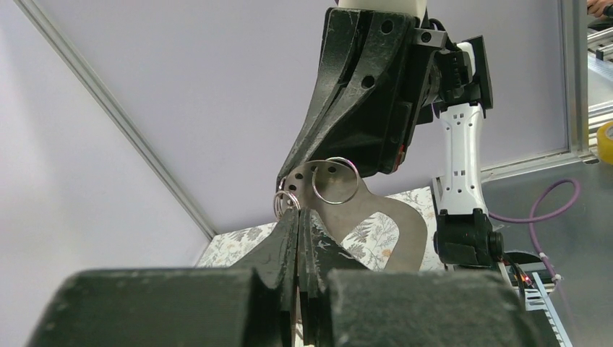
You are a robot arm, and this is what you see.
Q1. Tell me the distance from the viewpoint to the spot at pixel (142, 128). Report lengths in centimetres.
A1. 88.4 centimetres.

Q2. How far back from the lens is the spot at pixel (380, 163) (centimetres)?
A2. 20.8 centimetres.

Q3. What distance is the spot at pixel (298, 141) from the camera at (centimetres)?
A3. 17.5 centimetres.

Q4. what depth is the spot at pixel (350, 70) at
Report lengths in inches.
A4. 7.4 inches.

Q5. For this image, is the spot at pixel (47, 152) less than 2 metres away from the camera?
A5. Yes.

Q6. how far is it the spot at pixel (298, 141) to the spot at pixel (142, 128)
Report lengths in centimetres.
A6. 85.8 centimetres.

